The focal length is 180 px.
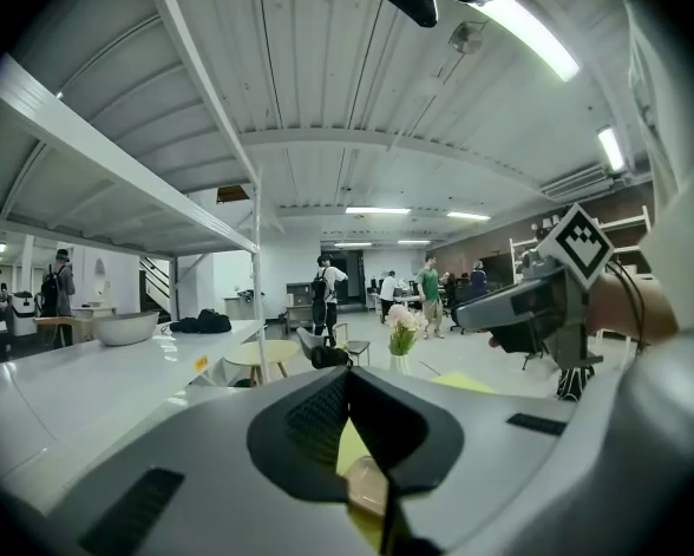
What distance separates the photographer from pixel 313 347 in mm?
1534

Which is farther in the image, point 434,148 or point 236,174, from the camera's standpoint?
point 434,148

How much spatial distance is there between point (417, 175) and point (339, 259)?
2.97 m

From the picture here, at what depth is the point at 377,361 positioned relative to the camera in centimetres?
257.0

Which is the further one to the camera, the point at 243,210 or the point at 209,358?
the point at 243,210

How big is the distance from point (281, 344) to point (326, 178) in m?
2.49

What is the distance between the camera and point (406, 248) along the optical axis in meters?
5.07

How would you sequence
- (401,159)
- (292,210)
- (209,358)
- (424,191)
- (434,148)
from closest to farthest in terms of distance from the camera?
1. (209,358)
2. (434,148)
3. (401,159)
4. (424,191)
5. (292,210)

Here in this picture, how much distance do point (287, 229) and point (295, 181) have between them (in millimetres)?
2159

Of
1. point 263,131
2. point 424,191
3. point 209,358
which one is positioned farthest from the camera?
point 424,191

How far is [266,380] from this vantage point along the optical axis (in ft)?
3.04

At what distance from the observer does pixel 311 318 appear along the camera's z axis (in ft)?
14.84

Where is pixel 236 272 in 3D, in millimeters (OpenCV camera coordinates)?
(-2941, -169, 4290)

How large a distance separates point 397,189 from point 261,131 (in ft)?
7.96

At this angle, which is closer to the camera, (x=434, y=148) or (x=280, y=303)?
(x=434, y=148)

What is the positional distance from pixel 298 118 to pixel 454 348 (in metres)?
3.85

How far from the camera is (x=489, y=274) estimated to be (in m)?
4.16

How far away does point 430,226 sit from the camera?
464.3 centimetres

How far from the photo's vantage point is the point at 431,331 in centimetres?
365.7

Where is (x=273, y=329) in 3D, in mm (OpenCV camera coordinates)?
(-1761, 1244, 3969)

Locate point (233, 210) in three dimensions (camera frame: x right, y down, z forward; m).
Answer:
(-2.823, -1.698, 3.834)

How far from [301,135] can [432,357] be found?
11.167ft

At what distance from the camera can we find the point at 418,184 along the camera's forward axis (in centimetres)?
289.6
